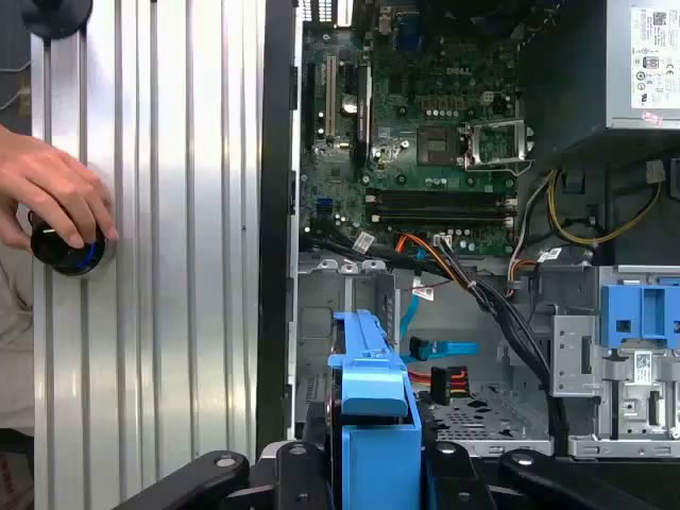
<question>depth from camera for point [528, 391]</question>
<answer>43 cm</answer>
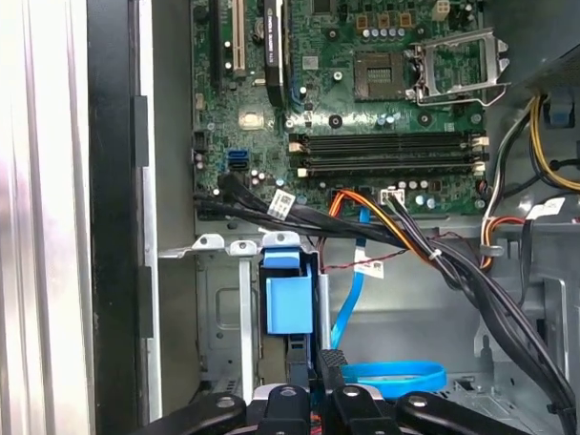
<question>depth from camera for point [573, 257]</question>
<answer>22 cm</answer>
